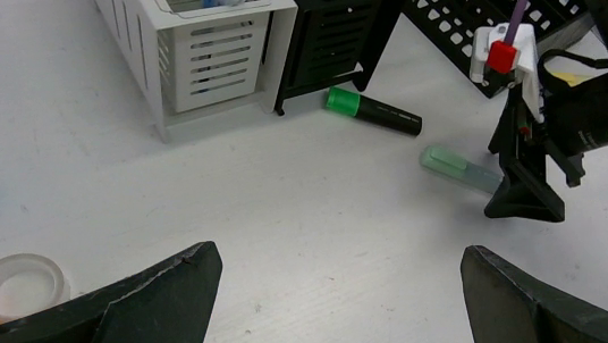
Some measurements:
(1) What's the distance from the claw tips to the tape roll at (25, 282)? [m] A rough figure will do. Digits only.
Solution: 0.28
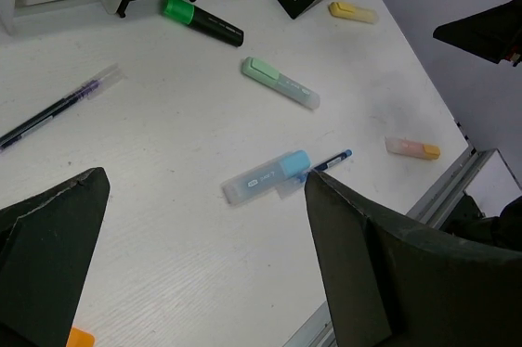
(2) What's the distance from the claw tips to the blue highlighter at (267, 177)? [m] A rough figure will do. Digits only.
Solution: 0.25
